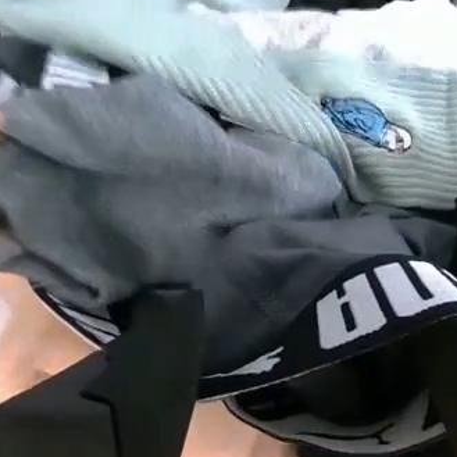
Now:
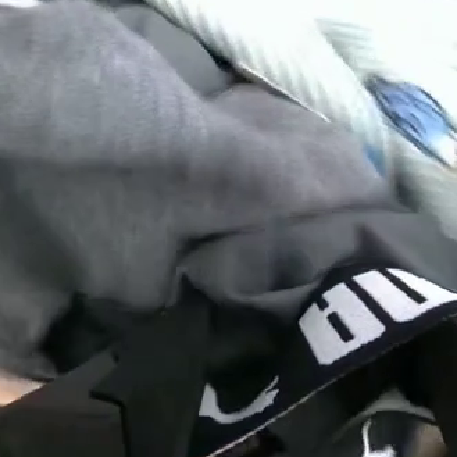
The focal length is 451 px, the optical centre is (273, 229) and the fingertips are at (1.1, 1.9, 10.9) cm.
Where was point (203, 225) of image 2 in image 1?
[231, 217]
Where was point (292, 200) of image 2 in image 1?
[292, 196]
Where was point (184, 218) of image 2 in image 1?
[217, 212]
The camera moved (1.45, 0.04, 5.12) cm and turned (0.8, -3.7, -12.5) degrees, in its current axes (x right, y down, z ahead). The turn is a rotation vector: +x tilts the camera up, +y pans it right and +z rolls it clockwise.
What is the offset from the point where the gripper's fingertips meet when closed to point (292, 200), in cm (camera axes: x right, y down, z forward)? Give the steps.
Same point in image 1: (292, 196)
Lens distortion: small
Without the rotation = (292, 196) rotated by (-0.8, 3.7, 12.5) degrees = (327, 210)
Parallax in x = 327 - 292 = 35 px
Pixels from centre = 327 - 273 = 54 px
Depth = (focal length * move right - pixels from centre * move ahead) / parallax = (451 * 1.45 - 54 * 5.12) / 35 = (653.95 - 276.48) / 35 = 377.47 / 35 = 10.8 cm
Right of the camera = (x - centre x) * depth / focal length = (292 - 273) * 10.8 / 451 = 0.5 cm
Down from the camera = (y - centre y) * depth / focal length = (200 - 229) * 10.8 / 451 = -0.7 cm
Offset = (right, down, depth) - fingertips = (0.5, -0.7, 10.8) - (1.1, 1.9, 10.9) = (-0.6, -2.6, -0.1) cm
Between the fingers? no
